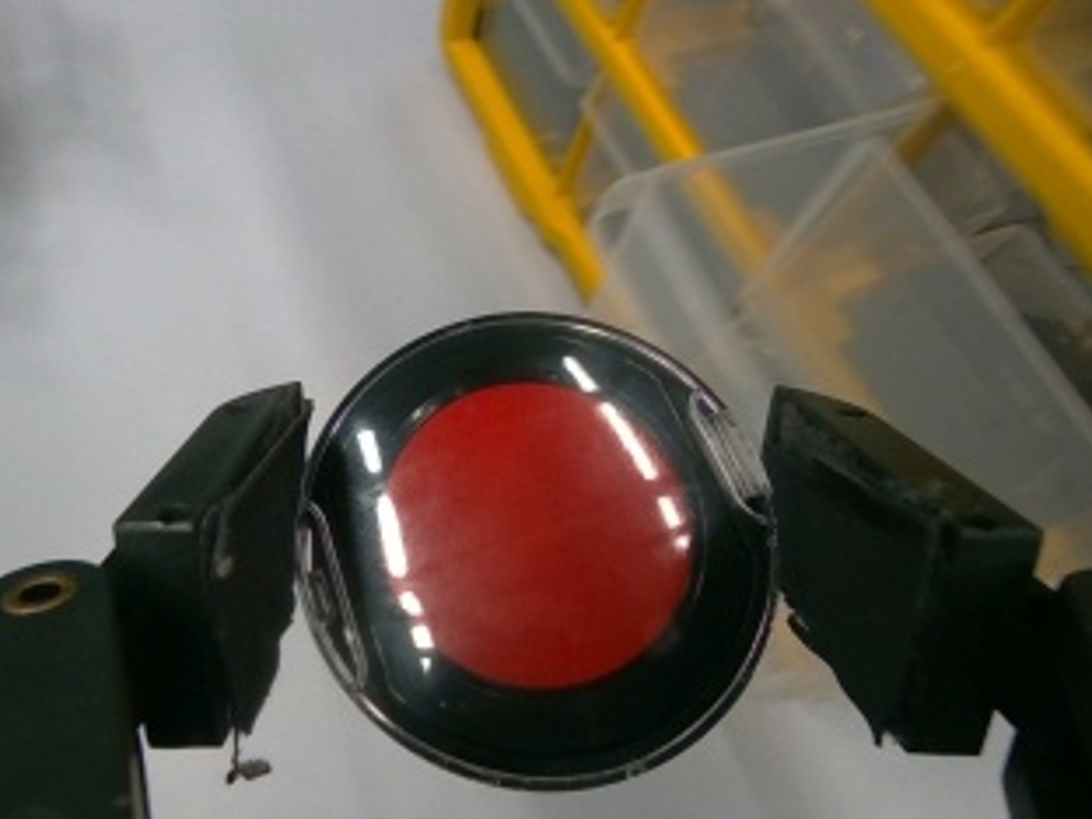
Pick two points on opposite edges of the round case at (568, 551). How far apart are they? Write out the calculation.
True size ≈ 5.0 cm
Edges: (299, 551), (771, 551)
Apparent size = 771 - 299 = 472 px
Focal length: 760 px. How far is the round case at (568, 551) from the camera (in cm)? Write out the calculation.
Depth = focal length * true size / apparent size = 760 * 5.0 / 472 = 8.1 cm
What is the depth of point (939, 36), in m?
0.183
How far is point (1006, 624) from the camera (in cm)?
6.6
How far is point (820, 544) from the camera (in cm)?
8.3
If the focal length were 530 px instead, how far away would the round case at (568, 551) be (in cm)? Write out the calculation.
Depth = focal length * true size / apparent size = 530 * 5.0 / 472 = 5.6 cm
